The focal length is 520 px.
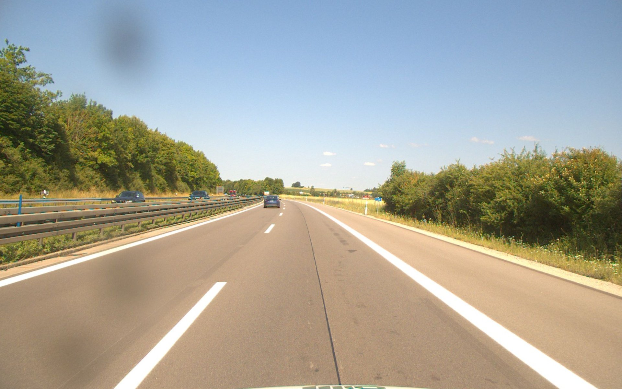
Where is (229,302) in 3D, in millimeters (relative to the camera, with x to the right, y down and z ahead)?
(-1233, 1510, 7462)

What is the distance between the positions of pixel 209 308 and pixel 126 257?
6.30 m

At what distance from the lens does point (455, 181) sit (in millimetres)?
29520

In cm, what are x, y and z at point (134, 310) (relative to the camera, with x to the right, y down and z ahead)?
(-239, 149, 688)

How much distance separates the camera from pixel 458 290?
8.46 meters

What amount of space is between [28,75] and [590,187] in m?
51.2

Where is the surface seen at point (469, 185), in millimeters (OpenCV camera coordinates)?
(7554, -254, 25773)

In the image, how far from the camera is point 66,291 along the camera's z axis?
801cm

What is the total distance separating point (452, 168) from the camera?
101ft

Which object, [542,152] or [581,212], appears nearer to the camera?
[581,212]

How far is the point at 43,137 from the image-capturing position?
4905cm

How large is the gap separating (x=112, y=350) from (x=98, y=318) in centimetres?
147

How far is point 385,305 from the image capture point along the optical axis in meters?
7.25

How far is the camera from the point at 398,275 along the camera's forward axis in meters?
10.1

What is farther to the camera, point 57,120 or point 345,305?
point 57,120

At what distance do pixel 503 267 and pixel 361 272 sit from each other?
342 cm

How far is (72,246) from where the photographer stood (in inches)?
555

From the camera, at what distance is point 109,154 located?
66956 millimetres

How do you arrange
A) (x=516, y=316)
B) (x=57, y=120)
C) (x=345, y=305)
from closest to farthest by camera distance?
(x=516, y=316) < (x=345, y=305) < (x=57, y=120)

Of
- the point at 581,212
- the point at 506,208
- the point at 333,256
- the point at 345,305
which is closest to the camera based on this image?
the point at 345,305

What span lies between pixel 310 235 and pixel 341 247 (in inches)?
172

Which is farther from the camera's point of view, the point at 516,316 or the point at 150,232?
the point at 150,232

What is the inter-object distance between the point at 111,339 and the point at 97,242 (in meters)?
11.0
